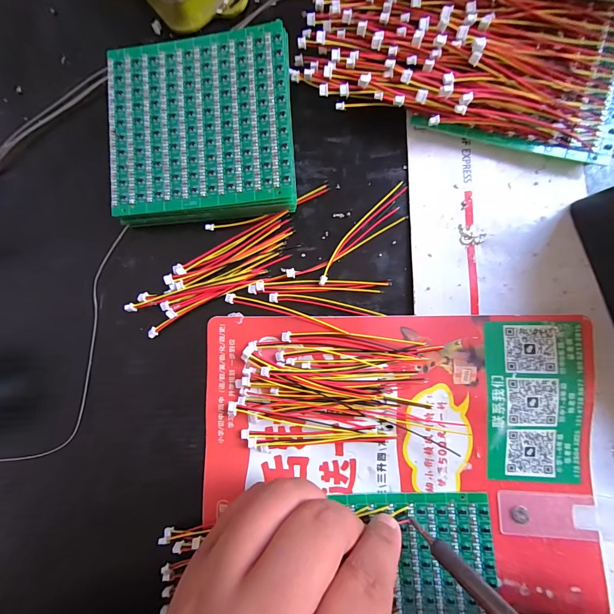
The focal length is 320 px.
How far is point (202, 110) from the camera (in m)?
0.167
